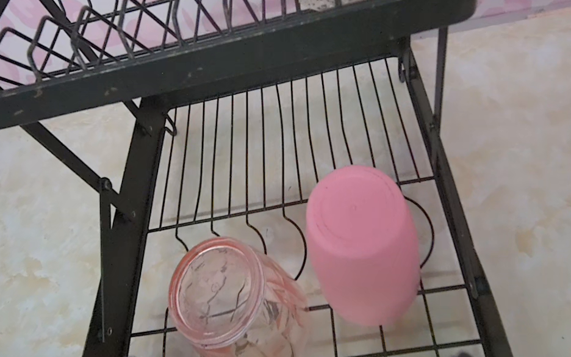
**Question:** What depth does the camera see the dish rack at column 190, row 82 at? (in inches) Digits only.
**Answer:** 6.9

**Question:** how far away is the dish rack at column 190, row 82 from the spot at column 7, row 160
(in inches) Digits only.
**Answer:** 19.7

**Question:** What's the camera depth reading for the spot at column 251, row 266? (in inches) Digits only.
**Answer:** 10.3

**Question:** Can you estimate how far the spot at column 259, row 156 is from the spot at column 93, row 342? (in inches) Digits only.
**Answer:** 8.4

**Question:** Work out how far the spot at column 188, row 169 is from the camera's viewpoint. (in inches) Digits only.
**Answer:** 17.9

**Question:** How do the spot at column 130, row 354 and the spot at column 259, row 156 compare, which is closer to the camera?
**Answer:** spot at column 130, row 354

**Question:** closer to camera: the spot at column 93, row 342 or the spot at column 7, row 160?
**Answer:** spot at column 93, row 342

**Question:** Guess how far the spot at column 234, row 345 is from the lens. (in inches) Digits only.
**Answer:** 9.8

